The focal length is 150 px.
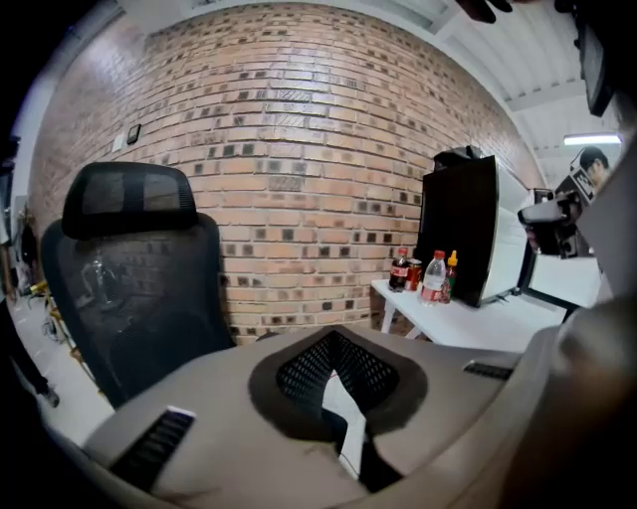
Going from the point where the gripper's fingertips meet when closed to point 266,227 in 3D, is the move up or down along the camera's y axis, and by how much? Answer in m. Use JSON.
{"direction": "up", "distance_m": 0.137}

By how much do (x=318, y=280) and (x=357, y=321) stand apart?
0.303 metres

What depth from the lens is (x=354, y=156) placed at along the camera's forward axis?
0.526 m

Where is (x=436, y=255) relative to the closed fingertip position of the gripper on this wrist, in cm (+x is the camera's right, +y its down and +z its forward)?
(31.7, -3.6, 29.1)

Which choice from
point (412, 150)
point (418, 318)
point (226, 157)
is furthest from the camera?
point (412, 150)

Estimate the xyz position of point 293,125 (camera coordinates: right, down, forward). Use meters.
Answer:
(-0.132, -0.459, 0.453)

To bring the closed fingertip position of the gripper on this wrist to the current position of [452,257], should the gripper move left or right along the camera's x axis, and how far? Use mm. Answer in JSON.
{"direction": "right", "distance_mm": 393}

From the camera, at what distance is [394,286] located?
512 millimetres

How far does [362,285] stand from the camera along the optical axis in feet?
2.131

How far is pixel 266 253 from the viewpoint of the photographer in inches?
20.88

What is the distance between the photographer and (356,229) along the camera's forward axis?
590 mm

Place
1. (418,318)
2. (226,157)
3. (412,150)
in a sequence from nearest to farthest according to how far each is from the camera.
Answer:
1. (418,318)
2. (226,157)
3. (412,150)

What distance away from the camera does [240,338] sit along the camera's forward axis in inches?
22.51

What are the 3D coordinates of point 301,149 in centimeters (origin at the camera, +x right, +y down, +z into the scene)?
(-10.1, -36.5, 48.0)

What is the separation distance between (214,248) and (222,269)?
131mm

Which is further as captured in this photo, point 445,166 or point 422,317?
point 445,166

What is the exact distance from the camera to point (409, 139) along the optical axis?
1.826ft

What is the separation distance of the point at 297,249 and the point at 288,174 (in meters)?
0.273

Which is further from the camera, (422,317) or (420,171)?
(420,171)

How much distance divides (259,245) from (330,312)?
41.5 cm

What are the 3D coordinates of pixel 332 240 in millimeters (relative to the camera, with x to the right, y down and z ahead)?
(16, -40, 577)

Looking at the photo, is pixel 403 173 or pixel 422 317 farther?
pixel 403 173

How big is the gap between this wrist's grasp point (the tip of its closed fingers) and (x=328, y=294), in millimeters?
529

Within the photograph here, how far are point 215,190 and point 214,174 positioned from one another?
0.059m

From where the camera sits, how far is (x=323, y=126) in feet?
1.562

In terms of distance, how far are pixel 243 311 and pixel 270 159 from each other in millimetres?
602

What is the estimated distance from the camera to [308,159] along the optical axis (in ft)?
1.621
